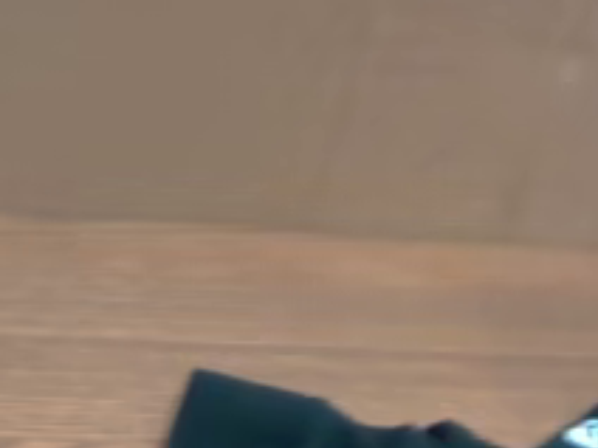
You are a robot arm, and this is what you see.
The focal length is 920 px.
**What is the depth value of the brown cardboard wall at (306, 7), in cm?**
Around 58.9cm

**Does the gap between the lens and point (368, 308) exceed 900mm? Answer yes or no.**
No

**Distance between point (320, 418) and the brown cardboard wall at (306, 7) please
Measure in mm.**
Around 299mm

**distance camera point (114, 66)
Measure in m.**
Around 0.571m

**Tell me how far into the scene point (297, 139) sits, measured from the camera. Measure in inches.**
Around 24.8in

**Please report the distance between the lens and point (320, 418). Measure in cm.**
Around 37.5cm

